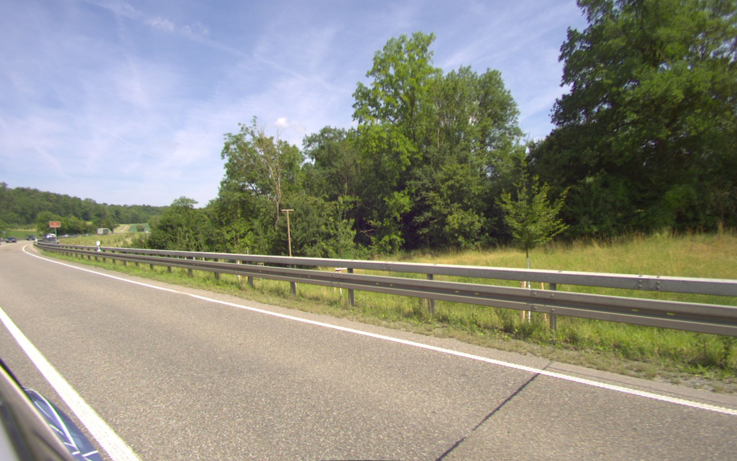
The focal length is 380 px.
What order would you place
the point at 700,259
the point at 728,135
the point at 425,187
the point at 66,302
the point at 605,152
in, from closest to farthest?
the point at 66,302 → the point at 700,259 → the point at 728,135 → the point at 605,152 → the point at 425,187

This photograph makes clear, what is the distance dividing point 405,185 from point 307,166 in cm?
1943

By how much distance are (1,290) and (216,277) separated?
247 inches

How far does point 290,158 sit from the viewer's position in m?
52.6

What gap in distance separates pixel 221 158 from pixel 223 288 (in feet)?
139

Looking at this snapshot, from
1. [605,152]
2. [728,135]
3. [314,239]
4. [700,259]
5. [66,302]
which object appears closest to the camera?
[66,302]

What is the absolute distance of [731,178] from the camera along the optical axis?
24540 mm

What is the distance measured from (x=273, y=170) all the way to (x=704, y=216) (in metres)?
36.4

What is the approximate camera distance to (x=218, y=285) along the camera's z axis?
11456mm

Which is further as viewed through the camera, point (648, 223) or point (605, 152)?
point (605, 152)

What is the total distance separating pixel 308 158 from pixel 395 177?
79.9 ft

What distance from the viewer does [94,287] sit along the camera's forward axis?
38.9ft

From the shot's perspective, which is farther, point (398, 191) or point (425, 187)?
point (398, 191)

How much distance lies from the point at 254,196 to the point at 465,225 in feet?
84.7

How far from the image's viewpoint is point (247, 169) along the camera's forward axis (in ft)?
151

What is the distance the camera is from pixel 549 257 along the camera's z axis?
2479 cm

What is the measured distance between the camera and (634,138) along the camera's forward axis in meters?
24.0

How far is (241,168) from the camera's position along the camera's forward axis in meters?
48.6

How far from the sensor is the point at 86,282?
13195mm

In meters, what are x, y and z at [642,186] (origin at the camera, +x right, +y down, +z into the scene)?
(19.01, -2.80, 26.02)

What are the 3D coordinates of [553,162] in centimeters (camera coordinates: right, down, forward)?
(1511, -513, 3037)

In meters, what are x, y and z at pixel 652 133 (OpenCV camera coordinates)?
(17.30, -5.58, 22.89)

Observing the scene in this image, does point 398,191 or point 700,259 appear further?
point 398,191
